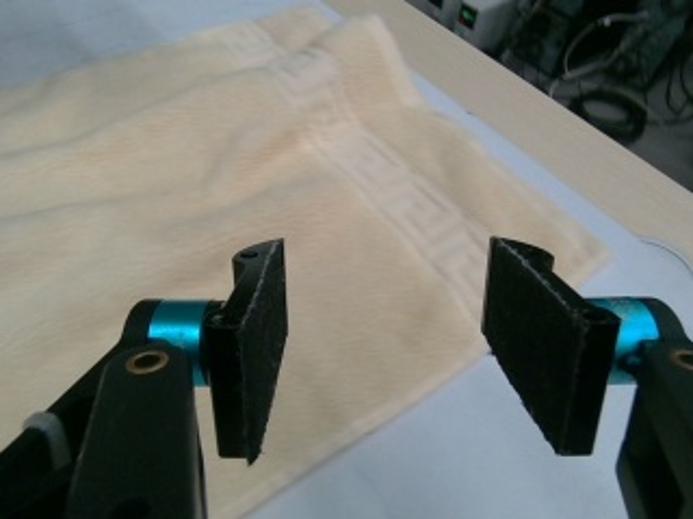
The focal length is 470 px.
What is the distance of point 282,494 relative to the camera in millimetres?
184

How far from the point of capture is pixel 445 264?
252mm

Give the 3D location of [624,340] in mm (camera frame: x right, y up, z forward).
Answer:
(44, -13, 75)

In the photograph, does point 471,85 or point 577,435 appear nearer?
point 577,435

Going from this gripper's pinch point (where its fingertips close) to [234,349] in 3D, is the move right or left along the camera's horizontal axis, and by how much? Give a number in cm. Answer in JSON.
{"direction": "left", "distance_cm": 2.4}

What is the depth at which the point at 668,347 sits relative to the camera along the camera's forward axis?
0.070m

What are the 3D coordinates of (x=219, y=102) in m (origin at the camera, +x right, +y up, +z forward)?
(-0.087, 0.108, 0.322)

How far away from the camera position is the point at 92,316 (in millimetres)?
224

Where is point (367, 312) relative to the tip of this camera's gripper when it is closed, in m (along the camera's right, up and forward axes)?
(0.003, -0.020, 0.120)

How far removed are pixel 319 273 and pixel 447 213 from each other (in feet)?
0.278

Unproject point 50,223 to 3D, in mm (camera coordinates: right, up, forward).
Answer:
(-163, 20, 255)

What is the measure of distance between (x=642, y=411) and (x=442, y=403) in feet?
0.472

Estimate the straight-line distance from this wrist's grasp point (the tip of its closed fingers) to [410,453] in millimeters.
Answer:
113

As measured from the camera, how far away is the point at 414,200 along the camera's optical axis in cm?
27.8

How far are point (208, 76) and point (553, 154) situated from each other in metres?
0.247

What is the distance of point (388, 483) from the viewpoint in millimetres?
188

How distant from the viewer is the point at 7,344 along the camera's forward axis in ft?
0.701

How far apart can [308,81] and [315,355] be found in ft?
0.703

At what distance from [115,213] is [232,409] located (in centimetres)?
22.3

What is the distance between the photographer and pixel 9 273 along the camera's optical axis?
0.772 ft

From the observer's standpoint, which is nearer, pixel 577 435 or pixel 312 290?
pixel 577 435

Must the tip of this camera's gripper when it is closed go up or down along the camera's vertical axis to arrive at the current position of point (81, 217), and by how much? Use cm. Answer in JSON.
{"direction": "up", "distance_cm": 3.0}

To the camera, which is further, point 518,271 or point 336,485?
point 336,485

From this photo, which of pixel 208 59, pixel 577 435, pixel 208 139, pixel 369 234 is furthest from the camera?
pixel 208 59

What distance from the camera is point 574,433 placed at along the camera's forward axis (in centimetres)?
7.6

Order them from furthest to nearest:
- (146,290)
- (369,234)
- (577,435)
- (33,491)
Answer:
(369,234) > (146,290) > (577,435) > (33,491)

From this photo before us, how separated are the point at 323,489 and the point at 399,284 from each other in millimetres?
104
